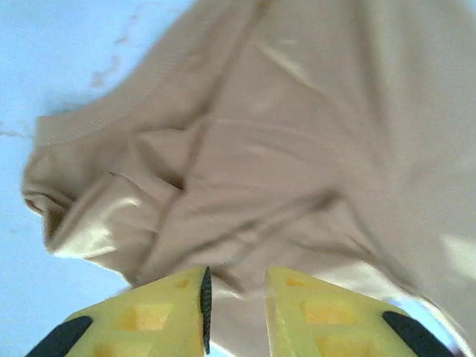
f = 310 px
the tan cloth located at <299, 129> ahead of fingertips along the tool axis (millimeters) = 88
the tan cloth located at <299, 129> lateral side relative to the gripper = right
